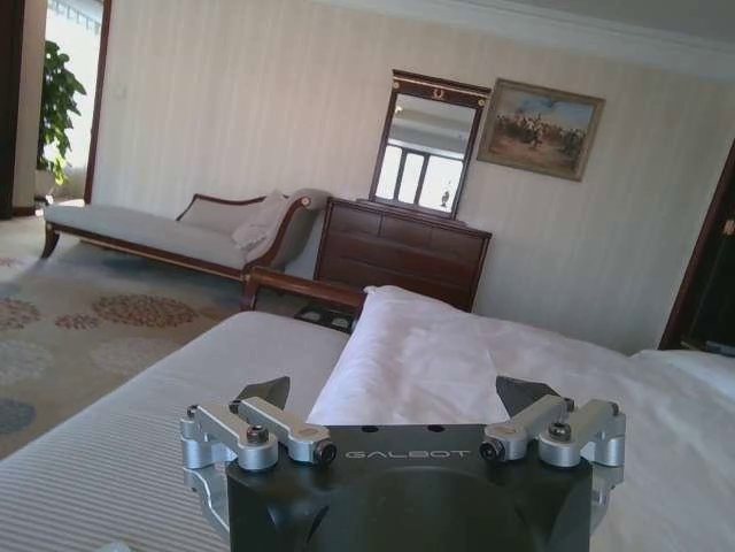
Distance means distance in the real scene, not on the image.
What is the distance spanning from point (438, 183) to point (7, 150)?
366.0 centimetres

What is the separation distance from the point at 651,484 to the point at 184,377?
0.954m

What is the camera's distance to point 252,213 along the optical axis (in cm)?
352.6

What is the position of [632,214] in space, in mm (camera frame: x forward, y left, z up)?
(3398, -1972, 512)

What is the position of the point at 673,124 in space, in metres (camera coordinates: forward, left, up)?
(3.268, -2.201, 1.144)

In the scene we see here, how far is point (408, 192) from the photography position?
11.561ft

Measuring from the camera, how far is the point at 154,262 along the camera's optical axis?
144.52 inches

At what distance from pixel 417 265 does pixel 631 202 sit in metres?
1.712

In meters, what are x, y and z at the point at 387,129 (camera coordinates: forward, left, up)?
(3.439, -0.130, 1.161)

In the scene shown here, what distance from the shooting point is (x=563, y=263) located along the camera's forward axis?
3.513 meters

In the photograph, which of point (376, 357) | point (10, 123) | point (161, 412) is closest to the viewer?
point (161, 412)

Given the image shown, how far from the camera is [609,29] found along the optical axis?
10.502 feet

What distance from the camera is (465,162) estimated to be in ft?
11.293

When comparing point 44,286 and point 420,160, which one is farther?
point 420,160

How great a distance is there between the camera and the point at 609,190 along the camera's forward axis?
11.122ft

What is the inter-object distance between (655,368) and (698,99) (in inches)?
106.69

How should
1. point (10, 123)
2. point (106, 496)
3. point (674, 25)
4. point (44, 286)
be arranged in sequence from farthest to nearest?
point (10, 123)
point (674, 25)
point (44, 286)
point (106, 496)

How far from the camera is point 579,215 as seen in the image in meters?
3.443

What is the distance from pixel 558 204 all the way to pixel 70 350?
324.9 centimetres

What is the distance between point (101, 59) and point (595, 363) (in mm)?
4177

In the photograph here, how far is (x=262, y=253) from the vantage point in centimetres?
299.8

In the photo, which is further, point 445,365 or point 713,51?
point 713,51
